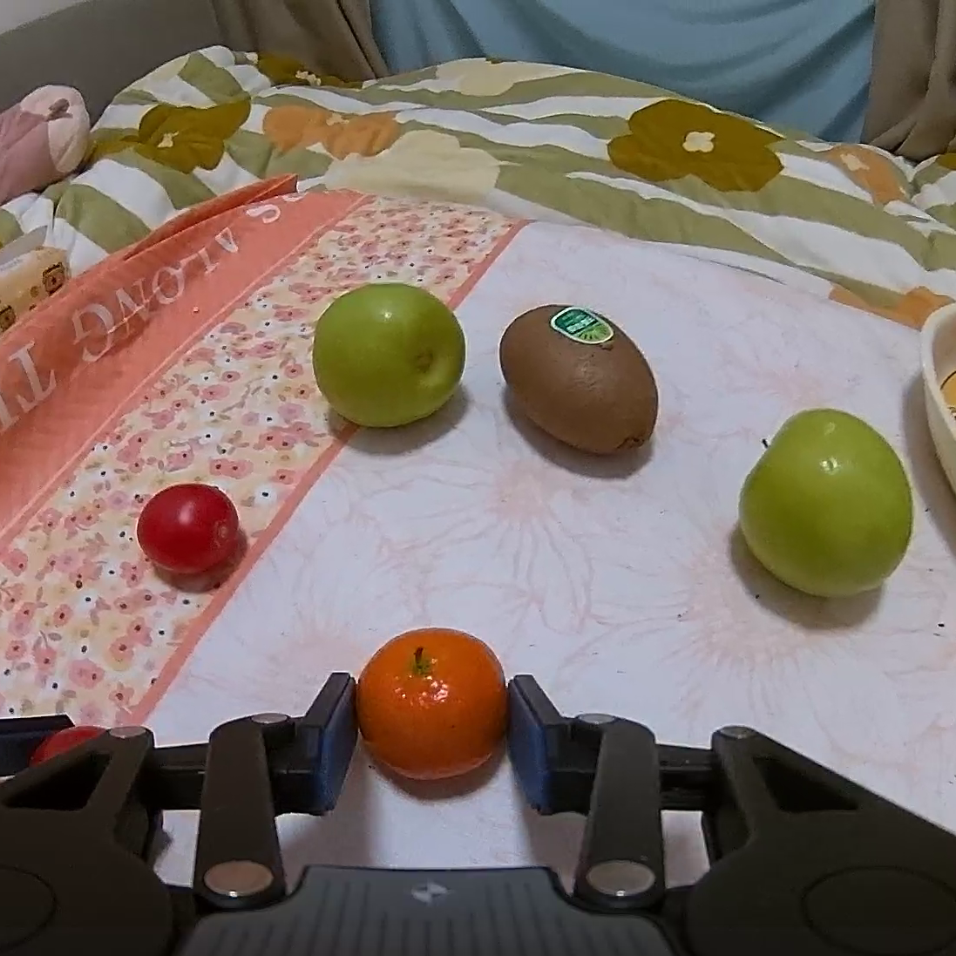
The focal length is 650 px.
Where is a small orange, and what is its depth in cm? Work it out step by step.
Location: (431, 714)
Edges: (431, 627), (431, 781)
Size in pixels = 781 - 627 = 154 px
Real size ~ 3.3 cm
Distance = focal length * real size / size in pixels = 650 * 3.3 / 154 = 13.9 cm
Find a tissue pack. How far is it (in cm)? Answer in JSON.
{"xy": [11, 288], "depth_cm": 63.9}
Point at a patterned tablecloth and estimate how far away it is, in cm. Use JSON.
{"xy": [592, 541], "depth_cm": 20.1}
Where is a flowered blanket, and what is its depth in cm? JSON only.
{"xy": [505, 131], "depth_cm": 85.6}
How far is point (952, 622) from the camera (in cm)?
16.5
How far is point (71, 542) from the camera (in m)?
0.224
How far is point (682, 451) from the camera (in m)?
0.221
